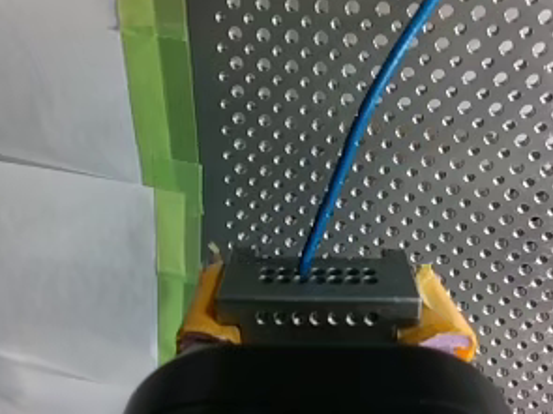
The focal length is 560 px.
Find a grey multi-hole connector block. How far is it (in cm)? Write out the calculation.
Location: (347, 304)
Endpoints: (216, 296), (418, 298)
Span in the image = √((418 - 216)² + (298 - 296)²) = 202 px
Physical span ≈ 4.1 cm
Distance = focal length × physical span / span in the image = 560 × 4.1 / 202 = 11.4 cm
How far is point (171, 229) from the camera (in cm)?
47.0
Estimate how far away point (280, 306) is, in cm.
11.3
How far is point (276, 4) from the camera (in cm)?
37.5
